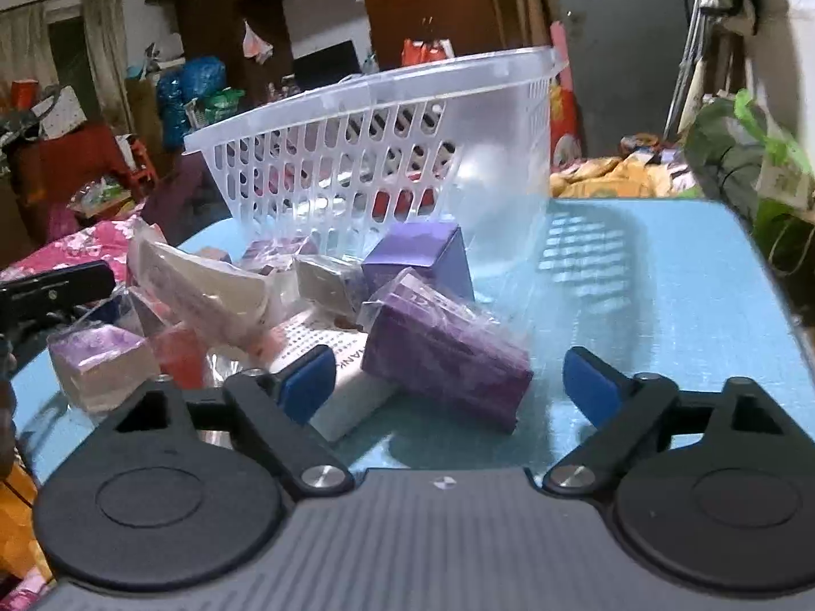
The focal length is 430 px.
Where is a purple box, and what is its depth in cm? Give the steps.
Pixel: (442, 355)
Endpoints: (376, 314), (528, 386)
Size in the image = √((528 - 376)² + (386 - 314)²) = 168 px
True size ≈ 6.1 cm
Depth = focal length · true size / size in the image = 430 · 6.1 / 168 = 15.6 cm
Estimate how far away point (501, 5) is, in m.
2.072
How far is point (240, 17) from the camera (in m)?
2.620
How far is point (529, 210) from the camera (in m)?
0.269
